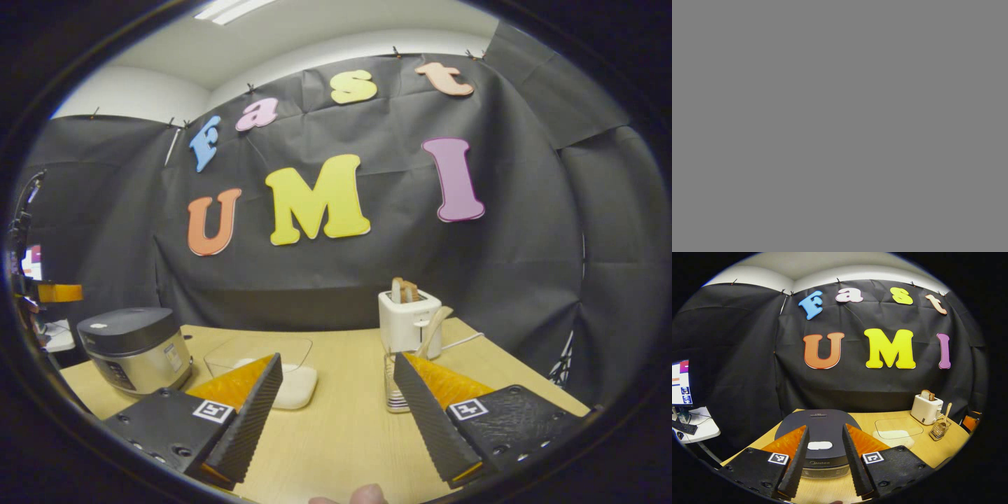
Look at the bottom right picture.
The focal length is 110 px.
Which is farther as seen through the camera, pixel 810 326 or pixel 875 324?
pixel 810 326

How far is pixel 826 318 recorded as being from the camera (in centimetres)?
72.4

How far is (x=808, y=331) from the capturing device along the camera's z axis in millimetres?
766

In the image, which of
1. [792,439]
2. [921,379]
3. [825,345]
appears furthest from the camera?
[825,345]

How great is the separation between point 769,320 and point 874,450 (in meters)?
1.088

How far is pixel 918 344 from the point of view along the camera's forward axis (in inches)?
21.49

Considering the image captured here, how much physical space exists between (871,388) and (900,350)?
32.2cm

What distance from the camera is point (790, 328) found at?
0.783m

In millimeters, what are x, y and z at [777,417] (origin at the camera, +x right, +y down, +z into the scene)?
(-535, 397, 797)

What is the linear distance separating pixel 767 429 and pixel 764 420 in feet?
0.356

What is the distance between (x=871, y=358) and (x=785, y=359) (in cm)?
62.4

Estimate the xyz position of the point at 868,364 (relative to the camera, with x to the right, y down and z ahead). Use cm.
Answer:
(17.3, -9.3, 65.9)

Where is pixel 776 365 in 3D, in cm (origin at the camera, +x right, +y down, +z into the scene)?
(-50.8, -11.7, 78.8)

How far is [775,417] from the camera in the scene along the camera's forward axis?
0.782 meters

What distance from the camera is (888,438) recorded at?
375mm

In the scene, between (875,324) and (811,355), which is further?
(811,355)

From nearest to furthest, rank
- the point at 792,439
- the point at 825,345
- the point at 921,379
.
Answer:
the point at 792,439 < the point at 921,379 < the point at 825,345

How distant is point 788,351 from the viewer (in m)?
0.774

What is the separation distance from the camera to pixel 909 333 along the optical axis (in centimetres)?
55.4

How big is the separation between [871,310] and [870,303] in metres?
0.084

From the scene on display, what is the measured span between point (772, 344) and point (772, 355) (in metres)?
0.101

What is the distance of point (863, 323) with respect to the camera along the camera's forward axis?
0.639 meters
